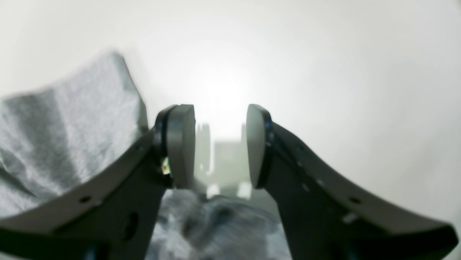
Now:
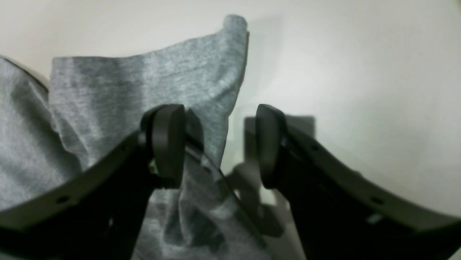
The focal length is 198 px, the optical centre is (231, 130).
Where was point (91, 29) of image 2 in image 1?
[21, 74]
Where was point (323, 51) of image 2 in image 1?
[182, 52]
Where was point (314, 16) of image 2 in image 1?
[171, 35]
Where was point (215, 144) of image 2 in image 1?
[137, 122]
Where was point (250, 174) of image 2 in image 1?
hidden
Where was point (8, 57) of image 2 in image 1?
out of view
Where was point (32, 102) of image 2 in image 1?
out of view
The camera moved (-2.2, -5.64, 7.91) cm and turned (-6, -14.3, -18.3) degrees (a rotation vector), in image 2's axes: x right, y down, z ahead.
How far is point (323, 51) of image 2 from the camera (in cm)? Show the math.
Same point in image 1: (182, 52)
Lens distortion: small
Corrected for the turn = (182, 52) rotated by (6, 14.3, 18.3) degrees = (261, 24)
Shift in x = 261 - 323 = -62 px
Pixels from centre = 261 - 231 = 30 px
Depth = (focal length * move right - pixels from centre * move ahead) / shift = (198 * (-2.2) - 30 * 7.91) / (-62) = (-435.6 - 237.3) / (-62) = -672.9 / (-62) = 10.9 cm
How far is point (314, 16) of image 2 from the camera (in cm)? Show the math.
Same point in image 1: (171, 35)
Lens distortion: small
Corrected for the turn = (171, 35) rotated by (6, 14.3, 18.3) degrees = (256, 4)
Shift in x = 256 - 314 = -58 px
Pixels from centre = 256 - 231 = 25 px
Depth = (focal length * move right - pixels from centre * move ahead) / shift = (198 * (-2.2) - 25 * 7.91) / (-58) = (-435.6 - 197.75) / (-58) = -633.35 / (-58) = 10.9 cm
